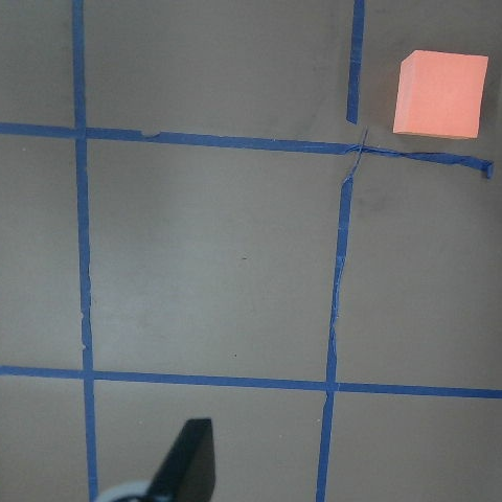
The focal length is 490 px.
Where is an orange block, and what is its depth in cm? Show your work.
Pixel: (439, 96)
Edges: (436, 136), (444, 53)
Size in the image = sqrt((444 - 436)^2 + (136 - 53)^2) = 83 px
Physical size: about 6.2 cm
Distance = focal length * physical size / size in the image = 490 * 6.2 / 83 = 36.6 cm
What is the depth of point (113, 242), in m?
0.456
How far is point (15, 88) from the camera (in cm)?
42.4
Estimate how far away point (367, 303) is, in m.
0.477
